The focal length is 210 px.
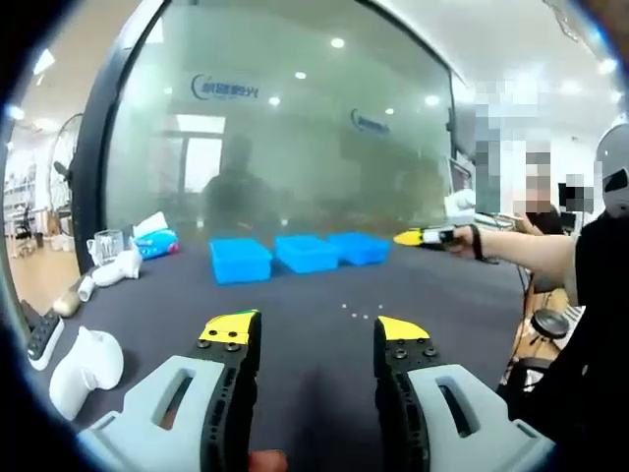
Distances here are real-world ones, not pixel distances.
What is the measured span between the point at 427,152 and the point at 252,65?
41.42 inches

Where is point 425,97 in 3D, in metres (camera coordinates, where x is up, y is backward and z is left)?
(0.836, -1.021, -0.660)

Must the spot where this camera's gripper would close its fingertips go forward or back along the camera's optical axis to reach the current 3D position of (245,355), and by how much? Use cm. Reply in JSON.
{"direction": "back", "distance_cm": 5.7}

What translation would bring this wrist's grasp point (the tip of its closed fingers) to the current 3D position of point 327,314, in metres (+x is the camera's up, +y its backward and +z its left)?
(-0.079, -0.174, -0.012)

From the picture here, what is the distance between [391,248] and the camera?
76.0cm

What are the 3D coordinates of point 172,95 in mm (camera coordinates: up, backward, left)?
(427, -436, 480)

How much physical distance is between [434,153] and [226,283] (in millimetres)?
1334

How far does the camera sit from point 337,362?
0.194 metres

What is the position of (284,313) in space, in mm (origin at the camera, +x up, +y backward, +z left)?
(-126, -292, 56)

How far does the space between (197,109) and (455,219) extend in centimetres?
77.5

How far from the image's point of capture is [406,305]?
325 mm

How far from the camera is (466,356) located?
0.576ft

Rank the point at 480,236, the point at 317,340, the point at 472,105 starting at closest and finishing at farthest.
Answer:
the point at 317,340 < the point at 480,236 < the point at 472,105

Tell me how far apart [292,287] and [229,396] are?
346 millimetres

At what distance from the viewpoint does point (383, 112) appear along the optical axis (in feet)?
2.867

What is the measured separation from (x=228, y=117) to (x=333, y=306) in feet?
2.053

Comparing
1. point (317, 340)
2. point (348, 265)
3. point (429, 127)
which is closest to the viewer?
point (317, 340)

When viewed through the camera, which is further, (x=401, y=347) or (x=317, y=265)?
(x=317, y=265)

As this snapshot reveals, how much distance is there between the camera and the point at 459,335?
22.1cm

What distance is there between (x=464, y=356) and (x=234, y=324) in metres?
0.262

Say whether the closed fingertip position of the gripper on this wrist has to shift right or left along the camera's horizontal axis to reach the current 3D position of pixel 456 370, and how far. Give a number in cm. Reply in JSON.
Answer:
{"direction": "right", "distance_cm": 5.3}

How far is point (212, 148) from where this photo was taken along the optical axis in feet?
1.820

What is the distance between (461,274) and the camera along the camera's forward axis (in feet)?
1.524

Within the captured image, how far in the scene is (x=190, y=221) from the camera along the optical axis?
0.560 meters

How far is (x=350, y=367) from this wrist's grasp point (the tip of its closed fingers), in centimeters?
12.0

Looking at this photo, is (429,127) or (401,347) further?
(429,127)

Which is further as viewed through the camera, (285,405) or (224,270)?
(224,270)
